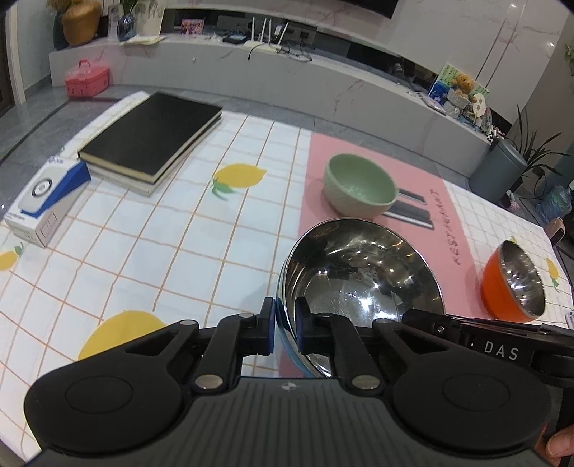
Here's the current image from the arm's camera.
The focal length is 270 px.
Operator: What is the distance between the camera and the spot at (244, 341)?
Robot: ~9.5 centimeters
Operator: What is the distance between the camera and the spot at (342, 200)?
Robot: ~30.2 centimeters
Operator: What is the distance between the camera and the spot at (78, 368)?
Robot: ~5.2 centimeters
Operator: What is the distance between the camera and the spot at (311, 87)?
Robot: ~124.9 centimeters
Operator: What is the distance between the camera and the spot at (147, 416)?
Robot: ~4.2 centimeters
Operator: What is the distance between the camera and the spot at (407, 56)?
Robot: ~120.6 centimeters
